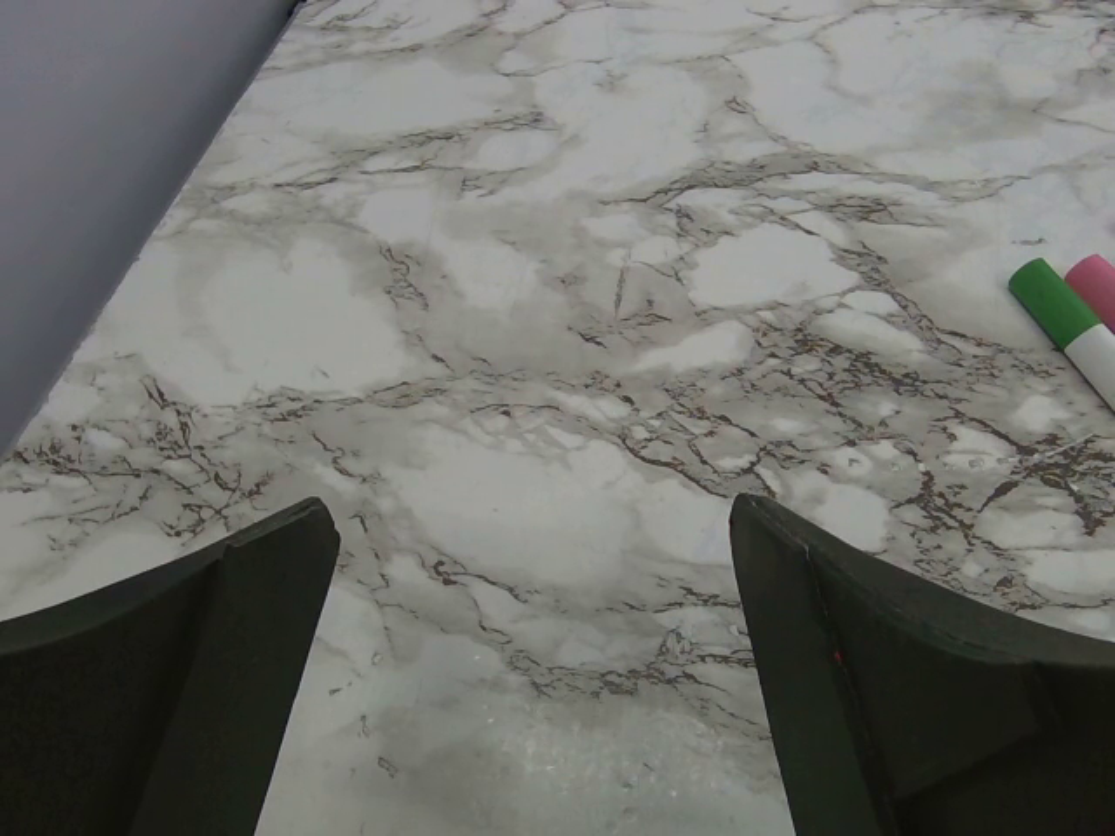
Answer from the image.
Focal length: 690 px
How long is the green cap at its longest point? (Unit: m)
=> about 0.028 m
